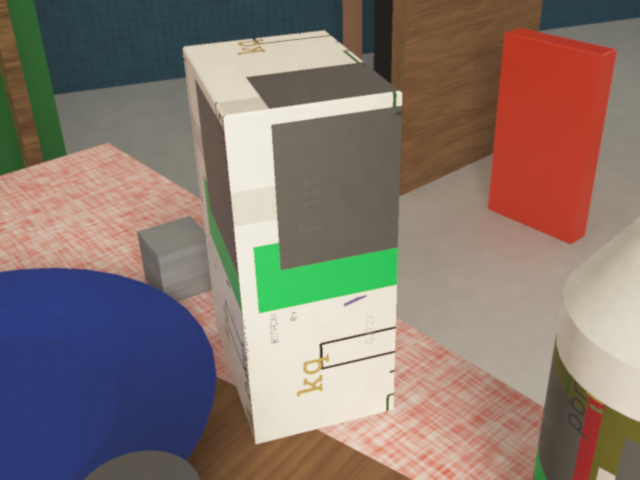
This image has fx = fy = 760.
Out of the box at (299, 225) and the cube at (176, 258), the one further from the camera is the cube.
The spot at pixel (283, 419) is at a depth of 34 centimeters.
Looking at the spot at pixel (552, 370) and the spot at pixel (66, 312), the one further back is the spot at pixel (66, 312).
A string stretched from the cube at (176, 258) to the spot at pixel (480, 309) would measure 157 centimeters.
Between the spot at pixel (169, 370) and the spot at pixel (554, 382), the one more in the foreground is the spot at pixel (554, 382).
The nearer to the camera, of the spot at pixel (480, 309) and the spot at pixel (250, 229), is the spot at pixel (250, 229).
